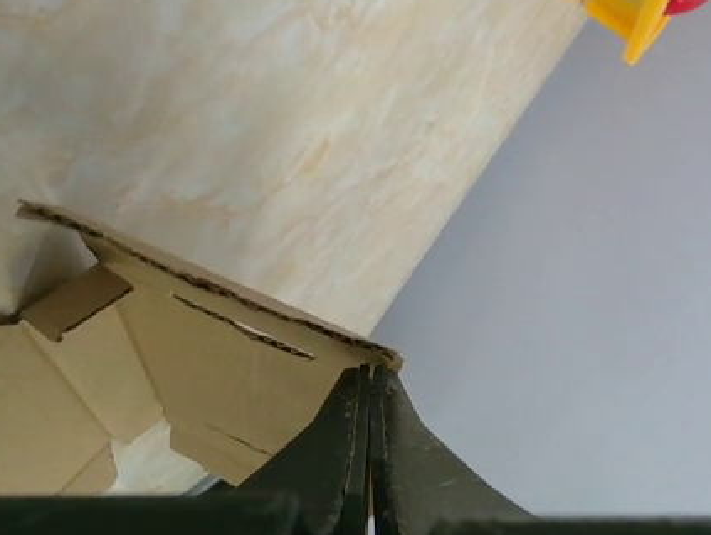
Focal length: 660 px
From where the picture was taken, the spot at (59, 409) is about 205 mm away.
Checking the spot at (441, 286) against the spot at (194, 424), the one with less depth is the spot at (194, 424).
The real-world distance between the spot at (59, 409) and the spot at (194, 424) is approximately 69 mm.
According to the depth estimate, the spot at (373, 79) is 269 mm from the camera.
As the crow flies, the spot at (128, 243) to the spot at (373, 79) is 146 mm.
